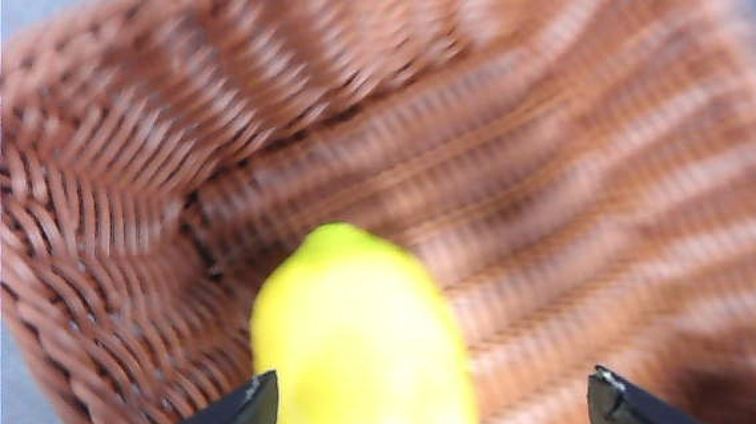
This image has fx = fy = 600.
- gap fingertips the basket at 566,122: 12 cm.
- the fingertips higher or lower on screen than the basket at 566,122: Lower.
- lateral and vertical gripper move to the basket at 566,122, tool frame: Right 5 cm, then up 4 cm.
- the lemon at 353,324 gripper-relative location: Left 2 cm, then up 1 cm, then forward 2 cm.
